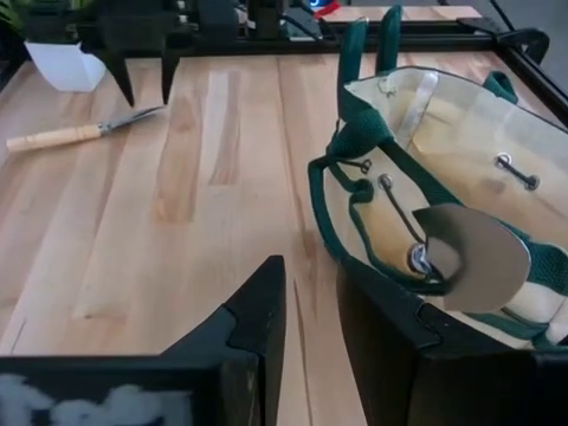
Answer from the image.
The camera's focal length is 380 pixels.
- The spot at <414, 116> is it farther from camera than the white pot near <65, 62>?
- Nope
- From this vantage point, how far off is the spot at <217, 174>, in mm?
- Somewhere near 402 millimeters.
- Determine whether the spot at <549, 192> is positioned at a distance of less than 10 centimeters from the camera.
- Nope
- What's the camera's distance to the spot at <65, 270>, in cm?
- 32.0 centimeters or so.
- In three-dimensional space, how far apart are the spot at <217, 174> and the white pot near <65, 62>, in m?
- It comes to 0.253 meters.
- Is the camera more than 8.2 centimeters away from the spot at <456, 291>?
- Yep
